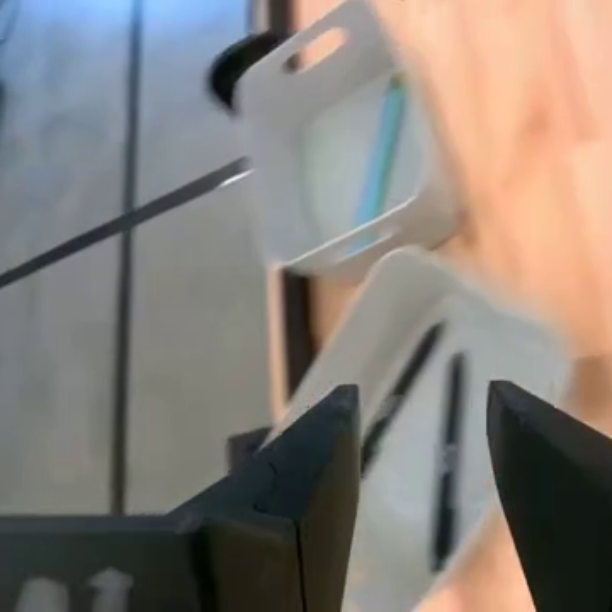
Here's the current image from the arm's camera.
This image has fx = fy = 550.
| Vertical direction from the gripper axis to the pale teal stick at (381, 155) in wrist view | up |
| the pale teal stick at (381, 155) range from camera (inches) | 17.8 |
